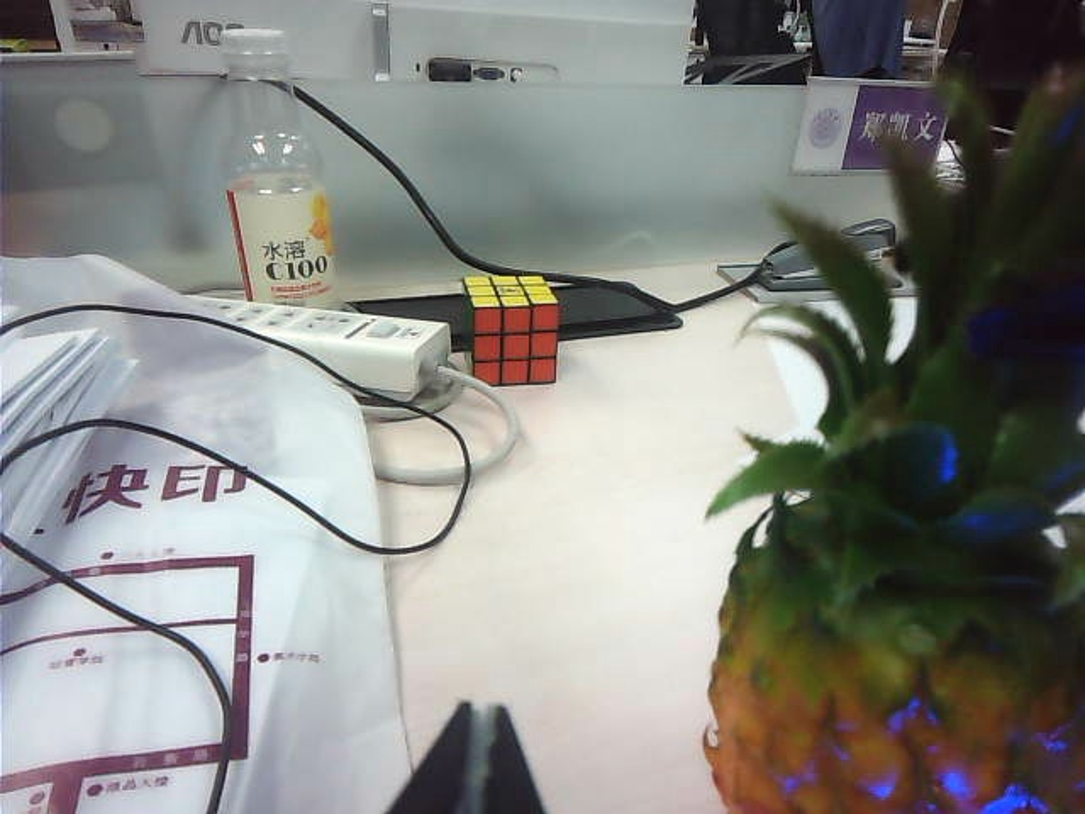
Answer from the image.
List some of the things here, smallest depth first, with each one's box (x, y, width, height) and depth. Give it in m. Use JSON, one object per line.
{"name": "white plastic bag", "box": [0, 256, 409, 558], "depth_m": 0.241}
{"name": "white power strip", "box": [190, 295, 261, 105], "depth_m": 0.453}
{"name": "rubik's cube", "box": [463, 275, 96, 110], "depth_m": 0.496}
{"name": "clear plastic bottle", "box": [220, 29, 121, 280], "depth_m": 0.510}
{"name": "black flat tablet", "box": [349, 287, 334, 64], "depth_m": 0.623}
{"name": "purple white name card", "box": [793, 78, 153, 97], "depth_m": 0.750}

